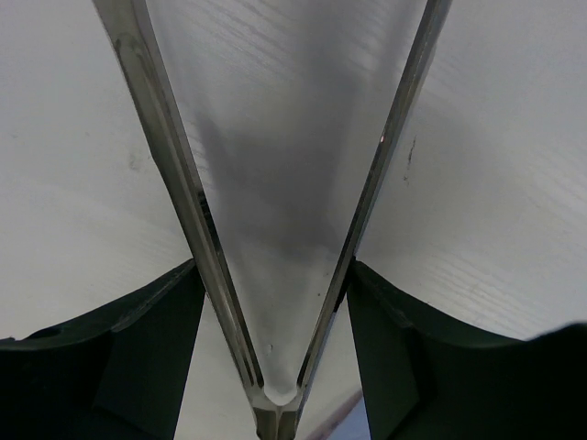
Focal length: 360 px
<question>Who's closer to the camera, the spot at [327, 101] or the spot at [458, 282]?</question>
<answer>spot at [327, 101]</answer>
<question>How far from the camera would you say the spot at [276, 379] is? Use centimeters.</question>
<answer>20.1</answer>
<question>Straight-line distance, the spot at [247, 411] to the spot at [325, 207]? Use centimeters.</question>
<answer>14.4</answer>
